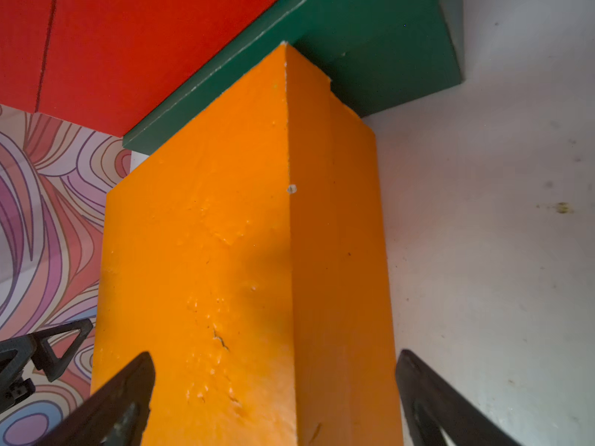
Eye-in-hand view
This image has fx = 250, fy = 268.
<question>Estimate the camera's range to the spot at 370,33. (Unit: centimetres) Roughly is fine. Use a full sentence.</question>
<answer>In camera coordinates, the spot at 370,33 has a depth of 14 centimetres.</answer>
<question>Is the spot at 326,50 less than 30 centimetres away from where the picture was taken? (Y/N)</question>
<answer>Y.</answer>
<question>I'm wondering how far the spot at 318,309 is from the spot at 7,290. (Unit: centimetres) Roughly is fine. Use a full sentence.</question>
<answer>Taking depth into account, the spot at 7,290 and the spot at 318,309 are 76 centimetres apart.</answer>
